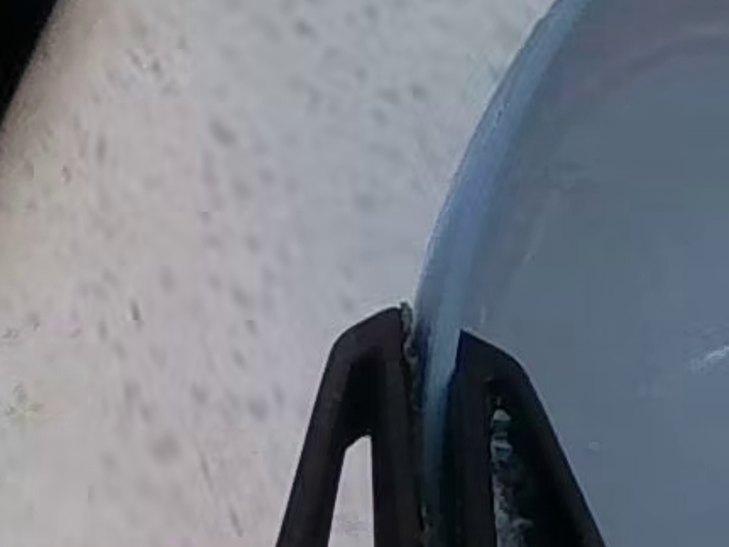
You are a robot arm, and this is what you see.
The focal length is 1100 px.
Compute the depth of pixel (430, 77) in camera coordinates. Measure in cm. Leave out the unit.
22.1

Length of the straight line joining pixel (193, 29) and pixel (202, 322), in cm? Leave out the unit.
5.5

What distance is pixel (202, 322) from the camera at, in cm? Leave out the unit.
21.0

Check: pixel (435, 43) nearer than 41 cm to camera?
Yes.

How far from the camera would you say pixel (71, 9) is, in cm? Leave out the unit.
20.8

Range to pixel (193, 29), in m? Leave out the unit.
0.212

